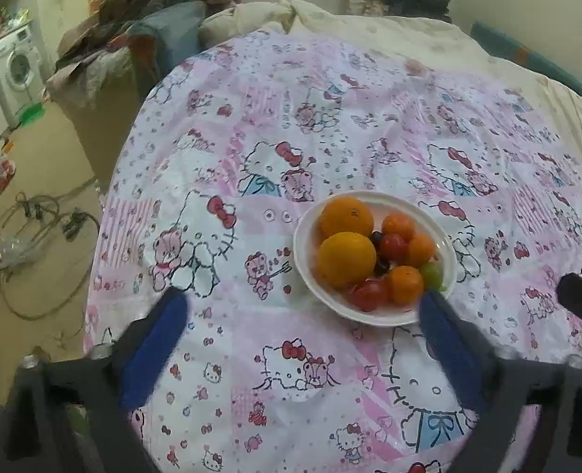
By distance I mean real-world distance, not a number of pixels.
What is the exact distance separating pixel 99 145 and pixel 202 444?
890 mm

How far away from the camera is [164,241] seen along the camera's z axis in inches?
12.26

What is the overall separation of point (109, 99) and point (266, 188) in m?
0.590

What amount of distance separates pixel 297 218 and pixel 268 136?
0.608 feet

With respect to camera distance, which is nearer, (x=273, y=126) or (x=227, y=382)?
(x=227, y=382)

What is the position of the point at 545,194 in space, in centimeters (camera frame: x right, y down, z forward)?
(49.5, -6.8, 40.0)

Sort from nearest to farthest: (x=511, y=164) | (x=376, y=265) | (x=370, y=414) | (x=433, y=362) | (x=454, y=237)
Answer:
(x=370, y=414) < (x=433, y=362) < (x=376, y=265) < (x=454, y=237) < (x=511, y=164)

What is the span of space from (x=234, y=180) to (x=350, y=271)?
20.3cm

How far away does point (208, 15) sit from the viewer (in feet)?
2.293

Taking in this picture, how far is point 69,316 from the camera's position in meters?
0.719

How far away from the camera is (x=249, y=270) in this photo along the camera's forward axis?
30.9 centimetres

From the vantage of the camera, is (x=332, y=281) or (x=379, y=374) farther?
(x=332, y=281)

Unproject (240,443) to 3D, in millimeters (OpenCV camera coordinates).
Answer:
(-44, 175, 196)

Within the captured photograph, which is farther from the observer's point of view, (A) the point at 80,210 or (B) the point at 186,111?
(A) the point at 80,210

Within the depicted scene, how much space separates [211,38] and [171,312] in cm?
86.8

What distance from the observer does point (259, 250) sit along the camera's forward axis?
327 mm

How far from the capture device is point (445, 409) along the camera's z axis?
0.214 meters

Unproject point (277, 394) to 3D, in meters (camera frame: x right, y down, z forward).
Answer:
(-0.013, 0.140, 0.230)

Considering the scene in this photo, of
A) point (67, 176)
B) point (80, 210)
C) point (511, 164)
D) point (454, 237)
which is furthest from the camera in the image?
point (67, 176)

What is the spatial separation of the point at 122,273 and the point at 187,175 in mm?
156

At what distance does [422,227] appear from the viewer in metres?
0.359

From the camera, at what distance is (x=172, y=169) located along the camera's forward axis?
15.21 inches

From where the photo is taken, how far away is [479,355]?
0.211 feet
